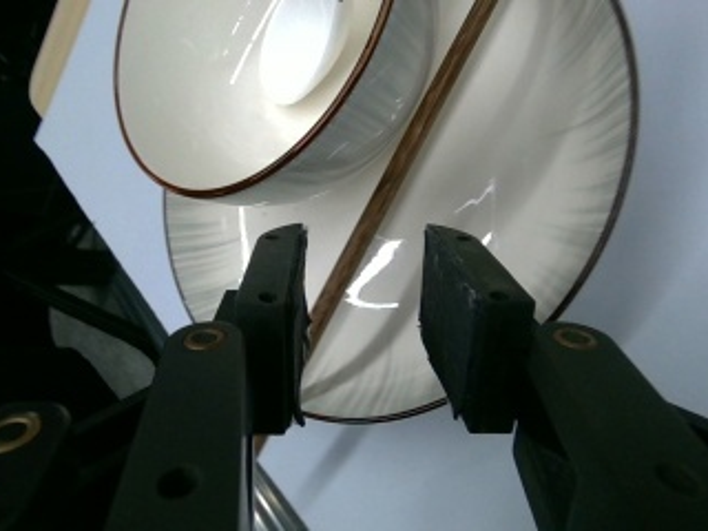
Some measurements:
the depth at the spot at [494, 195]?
15.6 centimetres
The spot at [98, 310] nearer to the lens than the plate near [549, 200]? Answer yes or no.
No
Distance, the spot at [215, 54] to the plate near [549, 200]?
13.2 centimetres
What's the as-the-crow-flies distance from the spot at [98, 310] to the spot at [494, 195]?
127.6 centimetres
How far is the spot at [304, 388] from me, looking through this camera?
17.6 centimetres
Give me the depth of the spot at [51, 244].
126.3 centimetres
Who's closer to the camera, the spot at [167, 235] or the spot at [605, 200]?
The spot at [605, 200]
